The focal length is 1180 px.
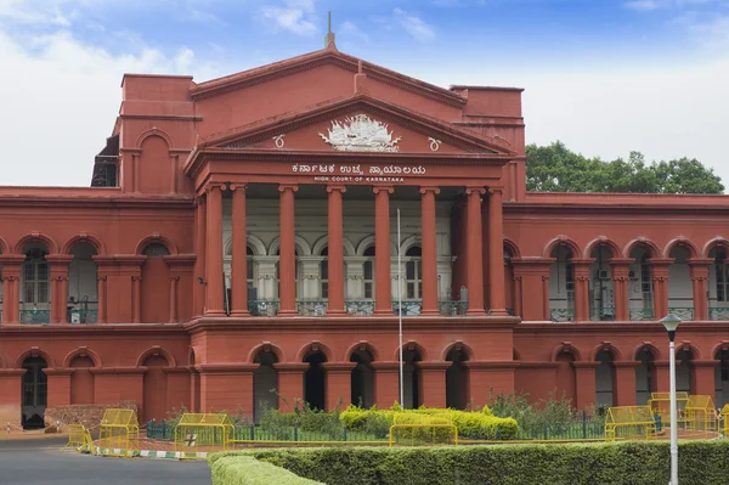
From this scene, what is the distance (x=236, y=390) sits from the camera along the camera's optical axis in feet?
140

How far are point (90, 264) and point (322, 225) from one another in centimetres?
982

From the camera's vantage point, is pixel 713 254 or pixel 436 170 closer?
pixel 436 170

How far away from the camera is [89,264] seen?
49.2 m

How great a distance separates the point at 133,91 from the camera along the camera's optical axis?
160ft

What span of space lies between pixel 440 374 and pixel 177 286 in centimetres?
1148

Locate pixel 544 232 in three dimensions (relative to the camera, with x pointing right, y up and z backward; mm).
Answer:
(7815, 421, -51219)

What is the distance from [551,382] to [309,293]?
36.0ft

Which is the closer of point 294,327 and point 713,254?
point 294,327

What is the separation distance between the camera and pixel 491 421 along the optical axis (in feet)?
117

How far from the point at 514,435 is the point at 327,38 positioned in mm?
21516

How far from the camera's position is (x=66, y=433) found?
45000mm

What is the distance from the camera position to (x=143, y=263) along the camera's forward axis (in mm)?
47875

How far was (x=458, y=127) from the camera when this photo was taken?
4644 centimetres

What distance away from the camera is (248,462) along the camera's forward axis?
70.5ft

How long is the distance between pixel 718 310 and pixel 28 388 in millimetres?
29724

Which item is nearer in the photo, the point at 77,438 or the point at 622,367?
the point at 77,438

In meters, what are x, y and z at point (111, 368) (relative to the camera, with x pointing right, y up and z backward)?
(-10.02, -5.00, -46.75)

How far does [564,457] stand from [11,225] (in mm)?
28632

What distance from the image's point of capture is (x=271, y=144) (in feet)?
144

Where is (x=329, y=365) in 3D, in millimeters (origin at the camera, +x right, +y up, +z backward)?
(-1273, -4511, -43469)
